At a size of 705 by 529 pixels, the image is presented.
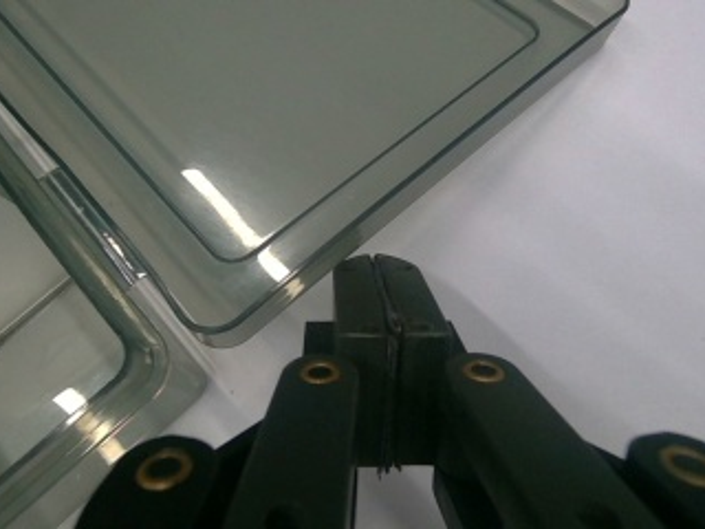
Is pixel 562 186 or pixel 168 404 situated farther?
pixel 562 186

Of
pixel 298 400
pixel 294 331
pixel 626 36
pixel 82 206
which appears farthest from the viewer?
pixel 626 36

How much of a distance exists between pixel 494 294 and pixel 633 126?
60 mm

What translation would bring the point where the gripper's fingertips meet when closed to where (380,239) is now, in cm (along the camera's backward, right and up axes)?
(-0.9, 0.3, 1.3)

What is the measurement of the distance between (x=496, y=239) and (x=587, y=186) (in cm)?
2.7

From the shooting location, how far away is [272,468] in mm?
53

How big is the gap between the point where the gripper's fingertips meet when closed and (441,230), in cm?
2.6

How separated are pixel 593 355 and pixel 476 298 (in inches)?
1.10

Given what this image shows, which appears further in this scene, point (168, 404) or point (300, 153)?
point (300, 153)

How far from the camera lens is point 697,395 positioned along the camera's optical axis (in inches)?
4.16

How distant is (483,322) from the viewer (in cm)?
11.3

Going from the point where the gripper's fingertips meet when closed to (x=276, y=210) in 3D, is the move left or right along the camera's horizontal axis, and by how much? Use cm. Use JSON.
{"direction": "left", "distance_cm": 2.2}

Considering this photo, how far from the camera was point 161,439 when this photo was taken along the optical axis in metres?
0.060

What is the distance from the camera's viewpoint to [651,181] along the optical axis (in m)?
0.123

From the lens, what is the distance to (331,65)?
0.136 m

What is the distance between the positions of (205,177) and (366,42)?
0.061m

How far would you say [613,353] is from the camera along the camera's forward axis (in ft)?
0.359

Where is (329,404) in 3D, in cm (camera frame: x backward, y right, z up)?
(-6.5, -0.3, -1.9)

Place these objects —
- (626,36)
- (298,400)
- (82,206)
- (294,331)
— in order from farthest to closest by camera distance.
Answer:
(626,36)
(294,331)
(82,206)
(298,400)

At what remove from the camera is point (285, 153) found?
126mm

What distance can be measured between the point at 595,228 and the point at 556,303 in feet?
0.073

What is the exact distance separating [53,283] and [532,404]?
11.4 centimetres

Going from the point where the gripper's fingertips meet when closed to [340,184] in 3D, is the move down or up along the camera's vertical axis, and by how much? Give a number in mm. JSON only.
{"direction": "up", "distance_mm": 27}

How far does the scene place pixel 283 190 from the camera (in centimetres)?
12.1

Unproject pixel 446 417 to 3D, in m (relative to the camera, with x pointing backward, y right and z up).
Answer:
(-0.072, 0.014, -0.023)

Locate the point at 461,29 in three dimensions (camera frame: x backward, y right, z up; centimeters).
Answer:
(-14.0, 3.2, 6.8)
